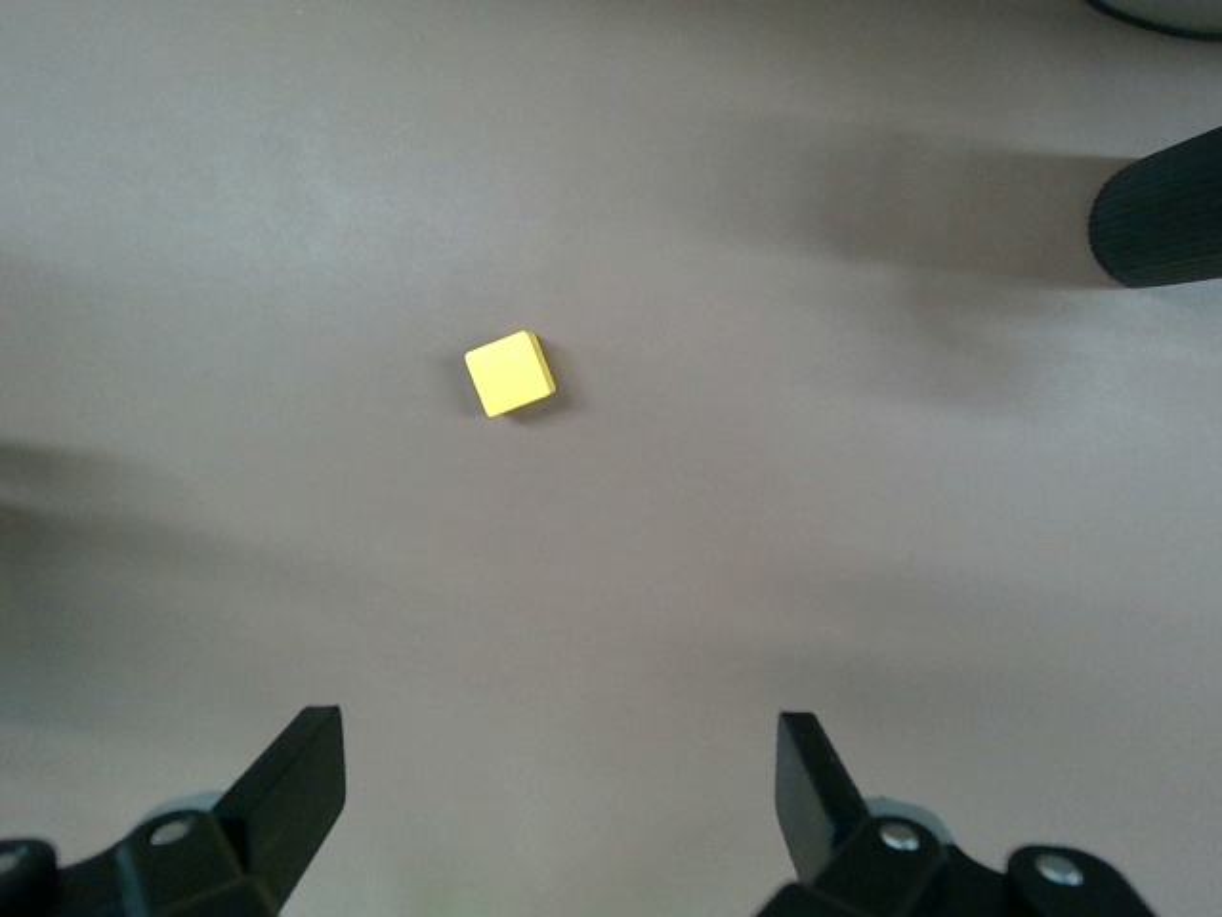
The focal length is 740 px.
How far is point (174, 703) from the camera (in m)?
0.627
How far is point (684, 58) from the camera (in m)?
0.543
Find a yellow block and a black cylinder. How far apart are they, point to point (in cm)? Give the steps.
Yellow block: pixel (510, 373), depth: about 53.0 cm
Black cylinder: pixel (1156, 214), depth: about 46.7 cm
Offset in the image plane: about 43.1 cm
Depth offset = 53.0 - 46.7 = 6.3 cm
Straight-line distance = sqrt(offset in the image plane^2 + depth offset^2) = sqrt(43.1^2 + 6.3^2) = 43.6 cm
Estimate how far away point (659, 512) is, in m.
0.593
